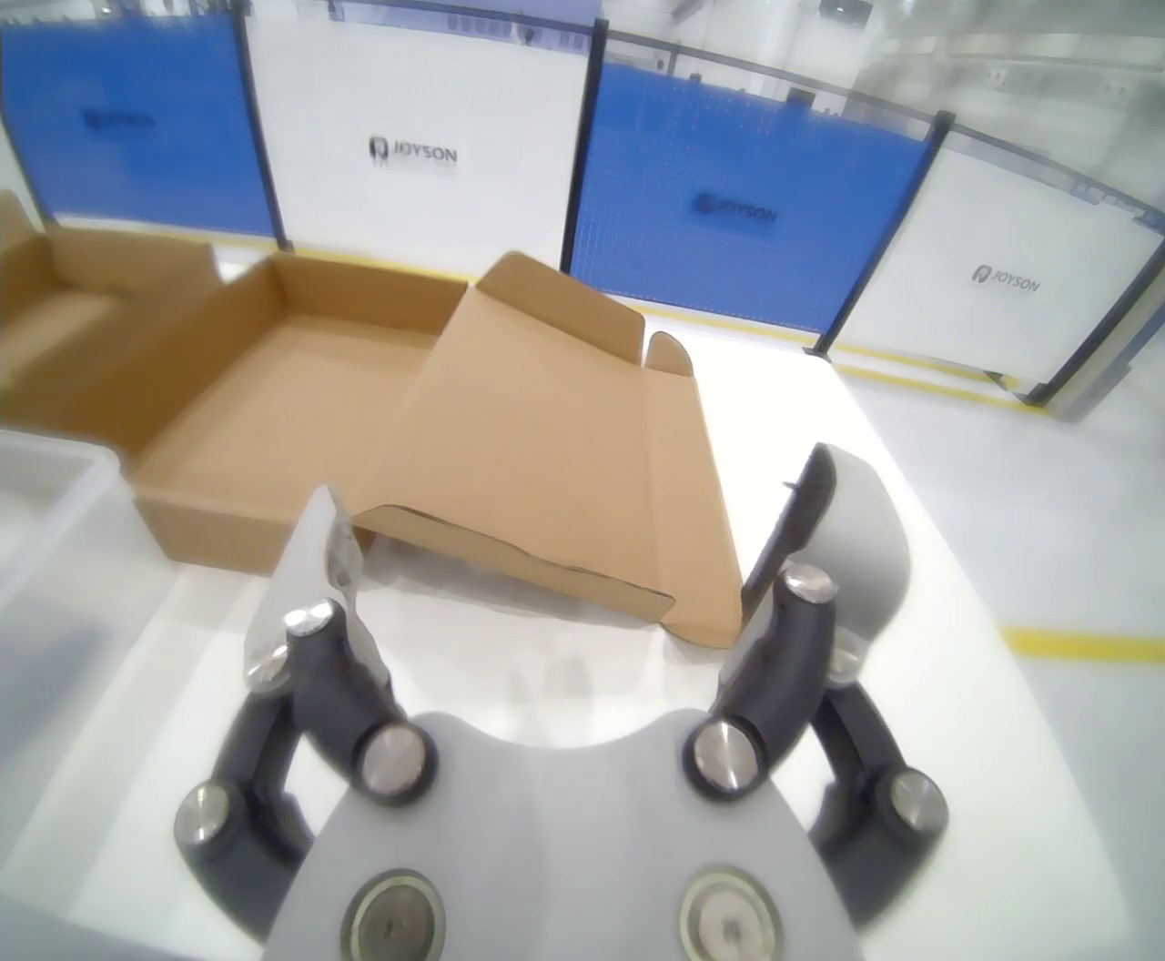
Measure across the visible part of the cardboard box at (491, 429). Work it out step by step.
Physical size ≈ 48.3 cm
Edges: (111, 368), (713, 465)
Size in the image = √((713 - 111)² + (465 - 368)²) = 610 px
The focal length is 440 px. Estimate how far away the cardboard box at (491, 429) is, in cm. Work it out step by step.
Distance from the camera = focal length × physical size / size in the image = 440 × 48.3 / 610 = 34.8 cm
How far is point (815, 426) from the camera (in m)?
0.483
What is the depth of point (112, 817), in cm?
18.3
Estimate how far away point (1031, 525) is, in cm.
176.0
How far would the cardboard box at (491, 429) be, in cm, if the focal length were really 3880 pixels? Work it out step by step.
Distance from the camera = focal length × physical size / size in the image = 3880 × 48.3 / 610 = 307.2 cm
